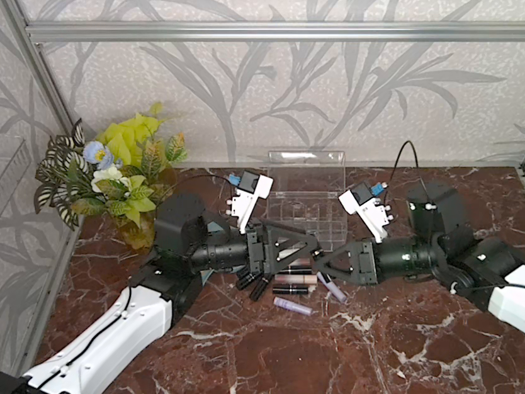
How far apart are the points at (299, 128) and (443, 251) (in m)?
0.674
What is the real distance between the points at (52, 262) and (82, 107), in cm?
37.7
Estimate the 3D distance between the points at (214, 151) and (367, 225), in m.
0.682
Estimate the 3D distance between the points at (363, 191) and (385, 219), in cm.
5.2
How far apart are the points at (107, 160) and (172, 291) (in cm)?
38.1
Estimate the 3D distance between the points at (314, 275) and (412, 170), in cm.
43.4
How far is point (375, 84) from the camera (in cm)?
109.5
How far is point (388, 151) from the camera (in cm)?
125.1
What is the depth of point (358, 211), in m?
0.675
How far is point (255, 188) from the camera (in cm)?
67.8
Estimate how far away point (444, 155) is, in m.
1.270
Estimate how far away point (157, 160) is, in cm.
95.4
